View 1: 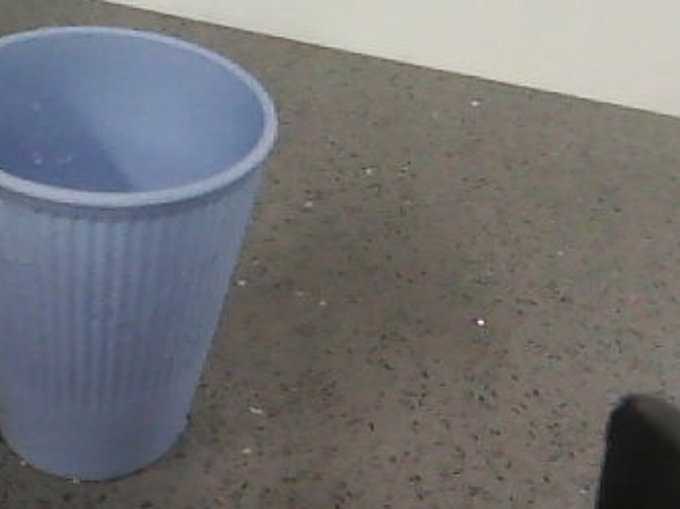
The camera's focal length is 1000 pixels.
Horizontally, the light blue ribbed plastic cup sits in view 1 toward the left.
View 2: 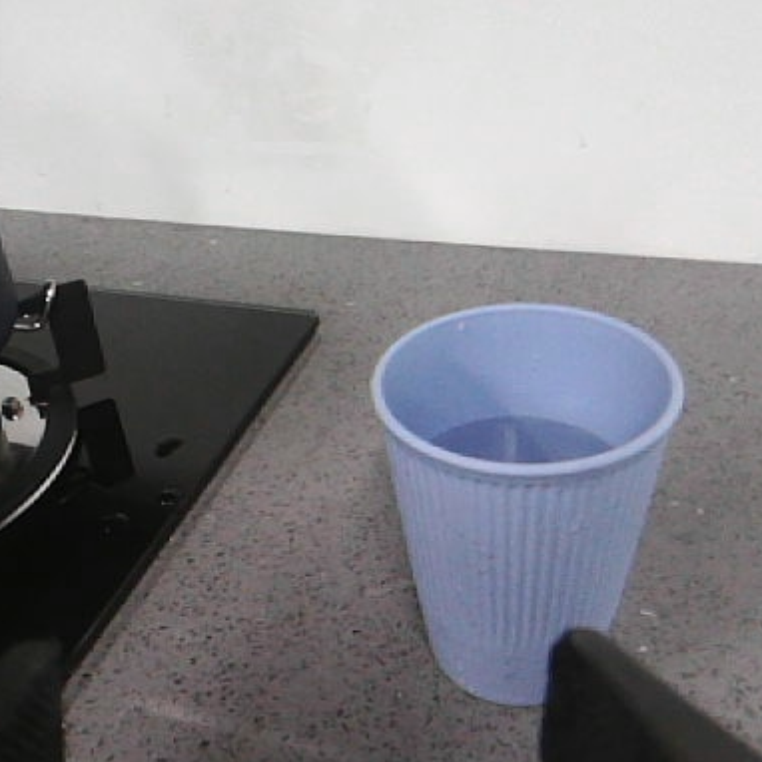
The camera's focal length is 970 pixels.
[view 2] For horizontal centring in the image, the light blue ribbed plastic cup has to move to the left.
